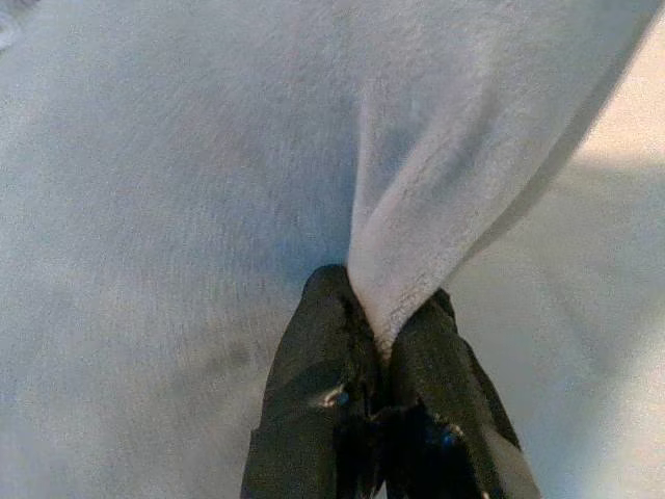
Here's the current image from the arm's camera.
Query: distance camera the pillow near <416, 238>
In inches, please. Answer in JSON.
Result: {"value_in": 2.9}
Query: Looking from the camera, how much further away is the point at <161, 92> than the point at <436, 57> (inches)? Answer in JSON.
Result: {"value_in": 1.0}
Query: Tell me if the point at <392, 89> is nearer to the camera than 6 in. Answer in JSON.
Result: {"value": true}
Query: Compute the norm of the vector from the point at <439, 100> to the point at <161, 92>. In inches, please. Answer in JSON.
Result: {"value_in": 2.6}
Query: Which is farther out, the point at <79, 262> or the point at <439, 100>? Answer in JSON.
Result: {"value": "point at <79, 262>"}
